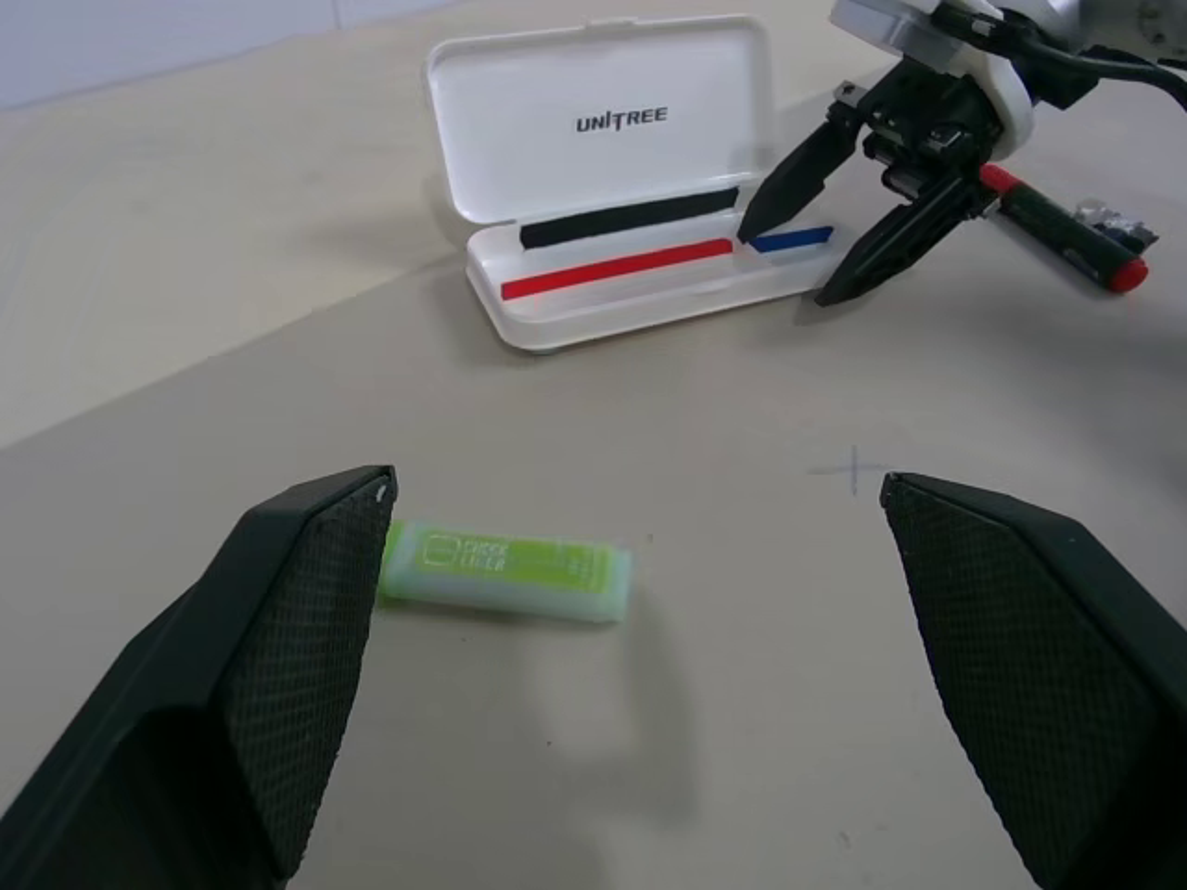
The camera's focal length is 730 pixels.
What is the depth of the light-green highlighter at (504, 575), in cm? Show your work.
Actual size ≈ 2.3 cm
Edge pixels: (502, 610), (508, 538)
Size in the image = √((508 − 502)² + (610 − 538)²) = 72 px
Distance from the camera = focal length × actual size ÷ size in the image = 730 × 2.3 ÷ 72 = 23.3 cm
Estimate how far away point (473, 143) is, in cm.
34.3
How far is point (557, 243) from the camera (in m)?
0.363
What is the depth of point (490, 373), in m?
0.304
